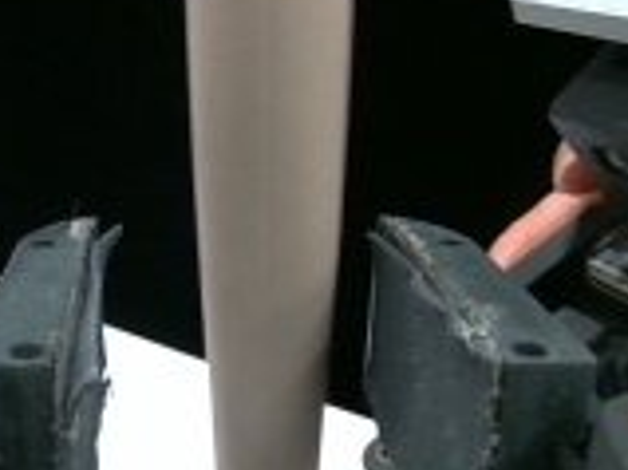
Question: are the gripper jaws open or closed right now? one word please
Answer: open

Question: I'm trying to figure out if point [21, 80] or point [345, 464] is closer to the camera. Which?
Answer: Point [345, 464].

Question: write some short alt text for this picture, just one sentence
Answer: a smooth beige column stands between two worn dark gray gripper jaws, with a bit of someone's finger showing on the right.

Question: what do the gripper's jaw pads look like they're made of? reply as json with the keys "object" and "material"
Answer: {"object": "gripper jaw pads", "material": "rubber or plastic"}

